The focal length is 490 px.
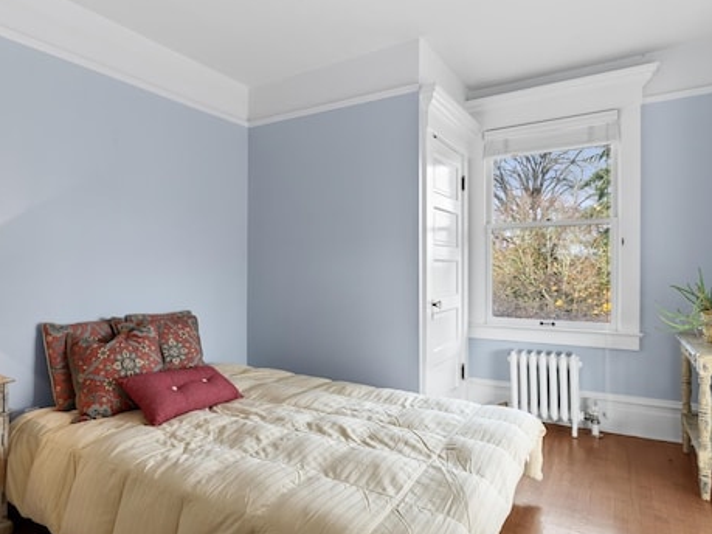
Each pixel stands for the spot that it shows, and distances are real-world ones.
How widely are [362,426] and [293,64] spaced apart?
8.70ft

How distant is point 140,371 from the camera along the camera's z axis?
7.95ft

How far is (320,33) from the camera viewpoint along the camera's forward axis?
10.4 feet

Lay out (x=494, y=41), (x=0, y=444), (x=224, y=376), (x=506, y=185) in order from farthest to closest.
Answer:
(x=506, y=185) → (x=494, y=41) → (x=224, y=376) → (x=0, y=444)

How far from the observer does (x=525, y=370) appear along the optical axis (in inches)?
152

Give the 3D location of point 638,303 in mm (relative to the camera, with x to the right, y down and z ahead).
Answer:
(1997, 268, 3694)

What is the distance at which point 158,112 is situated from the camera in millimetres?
3207

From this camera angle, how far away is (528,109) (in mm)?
4072

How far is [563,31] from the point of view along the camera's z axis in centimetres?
336

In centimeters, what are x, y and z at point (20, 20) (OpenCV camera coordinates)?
(-176, -129, 243)

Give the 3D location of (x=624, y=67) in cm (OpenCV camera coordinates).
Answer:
(190, -143, 376)

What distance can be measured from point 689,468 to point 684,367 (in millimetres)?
646

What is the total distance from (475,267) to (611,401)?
4.61 feet

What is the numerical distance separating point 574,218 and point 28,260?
3.76 m

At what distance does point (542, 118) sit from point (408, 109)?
130cm

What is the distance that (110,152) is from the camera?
2.89m

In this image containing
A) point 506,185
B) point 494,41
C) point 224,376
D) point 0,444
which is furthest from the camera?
point 506,185

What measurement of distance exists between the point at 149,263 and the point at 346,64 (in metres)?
1.97

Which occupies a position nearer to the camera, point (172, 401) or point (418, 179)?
point (172, 401)

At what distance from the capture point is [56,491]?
187 centimetres

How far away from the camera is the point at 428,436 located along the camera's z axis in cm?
208

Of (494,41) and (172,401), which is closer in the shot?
(172,401)
